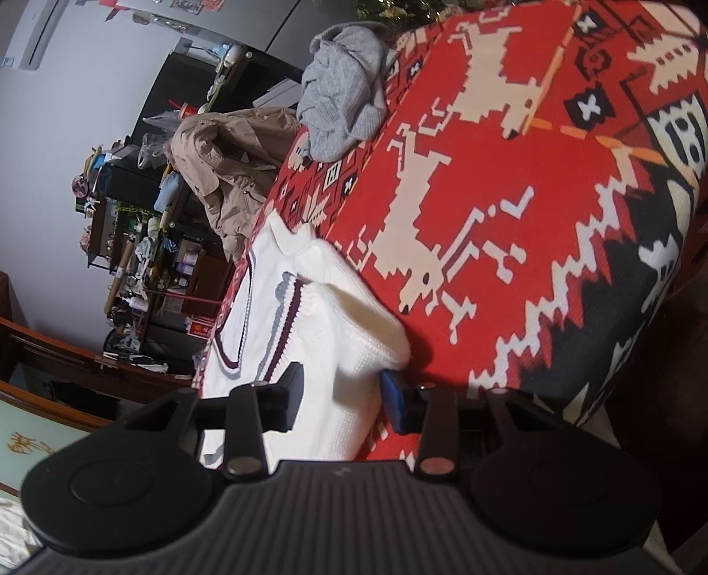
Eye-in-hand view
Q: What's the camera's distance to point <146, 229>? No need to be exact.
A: 1.8 meters.
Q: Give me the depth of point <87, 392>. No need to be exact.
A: 2.4 meters.
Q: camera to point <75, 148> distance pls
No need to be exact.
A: 1.4 meters.
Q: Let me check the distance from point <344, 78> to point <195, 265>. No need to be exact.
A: 1.7 meters.
